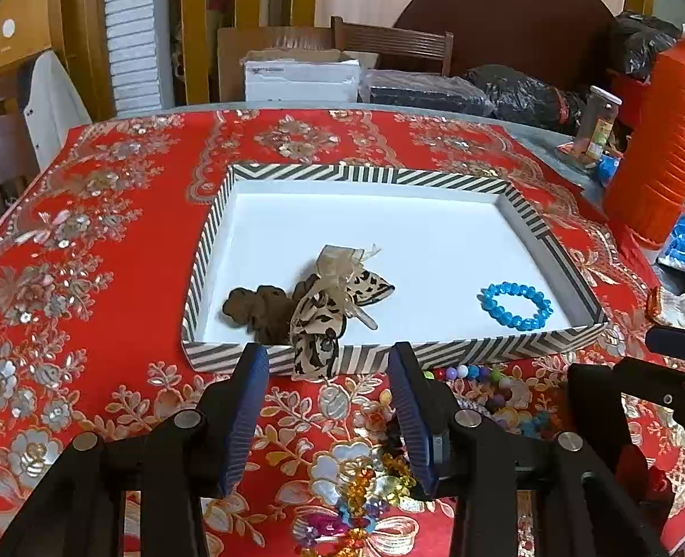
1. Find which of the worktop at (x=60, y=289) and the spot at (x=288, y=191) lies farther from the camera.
Looks like the spot at (x=288, y=191).
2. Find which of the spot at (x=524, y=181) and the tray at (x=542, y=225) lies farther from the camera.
Looks like the spot at (x=524, y=181).
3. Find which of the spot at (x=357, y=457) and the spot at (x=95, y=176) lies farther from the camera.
Looks like the spot at (x=95, y=176).
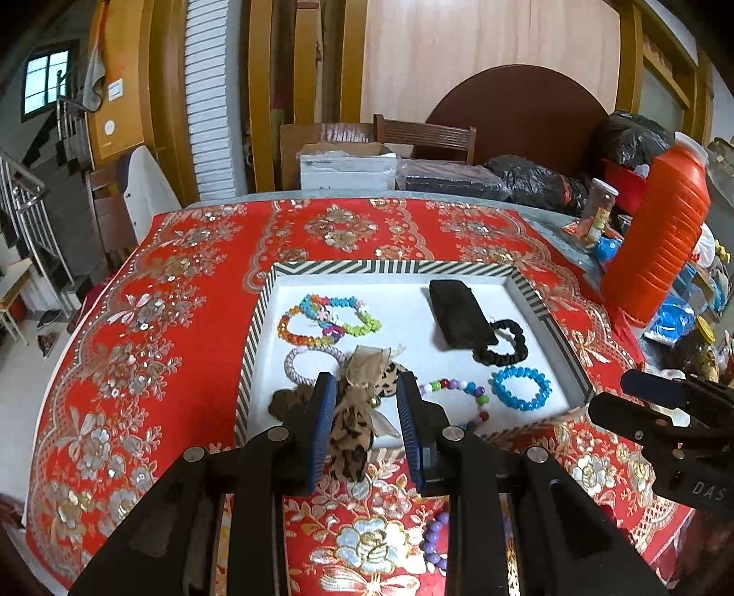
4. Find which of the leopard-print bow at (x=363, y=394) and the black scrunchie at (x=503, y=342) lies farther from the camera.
Looks like the black scrunchie.
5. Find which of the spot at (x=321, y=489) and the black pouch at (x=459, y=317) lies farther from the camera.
Looks like the black pouch at (x=459, y=317).
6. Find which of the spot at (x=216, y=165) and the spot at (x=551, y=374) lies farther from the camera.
Looks like the spot at (x=216, y=165).
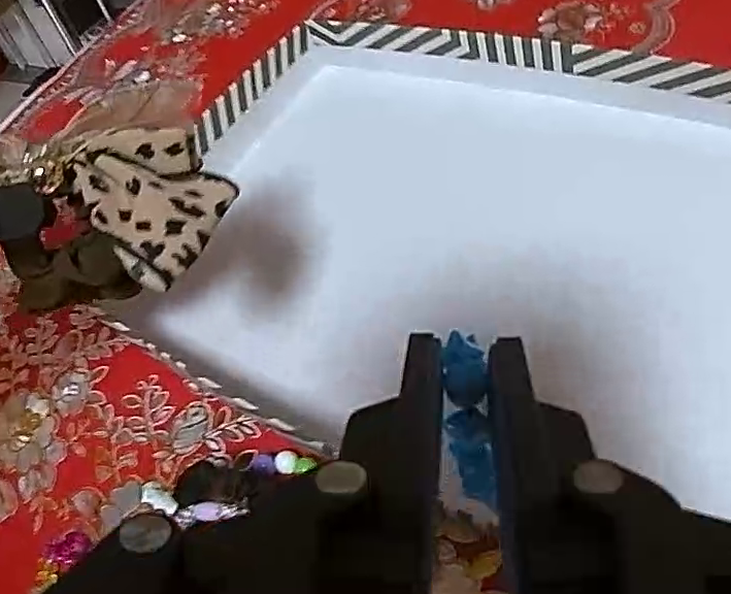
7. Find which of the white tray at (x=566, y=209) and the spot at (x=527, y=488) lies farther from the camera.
Looks like the white tray at (x=566, y=209).
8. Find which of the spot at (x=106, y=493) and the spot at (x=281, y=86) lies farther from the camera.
Looks like the spot at (x=281, y=86).
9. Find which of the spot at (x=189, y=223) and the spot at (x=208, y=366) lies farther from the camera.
Looks like the spot at (x=208, y=366).
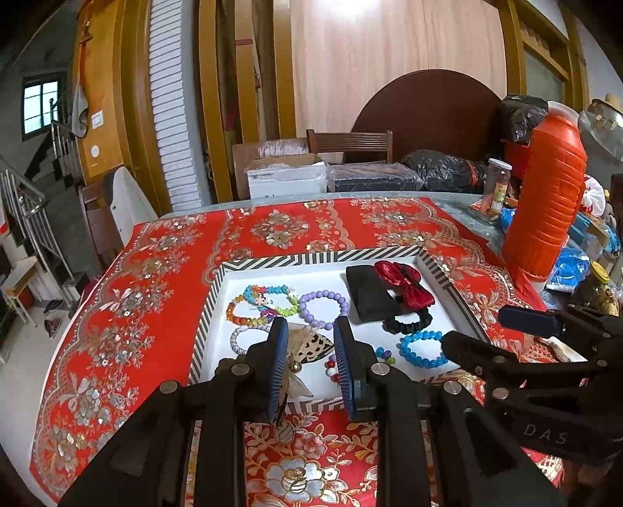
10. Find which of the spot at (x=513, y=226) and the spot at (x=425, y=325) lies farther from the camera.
Looks like the spot at (x=513, y=226).
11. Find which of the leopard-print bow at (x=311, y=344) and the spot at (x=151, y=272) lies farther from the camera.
Looks like the spot at (x=151, y=272).
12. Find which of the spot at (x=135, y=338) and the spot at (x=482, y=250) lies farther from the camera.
Looks like the spot at (x=482, y=250).
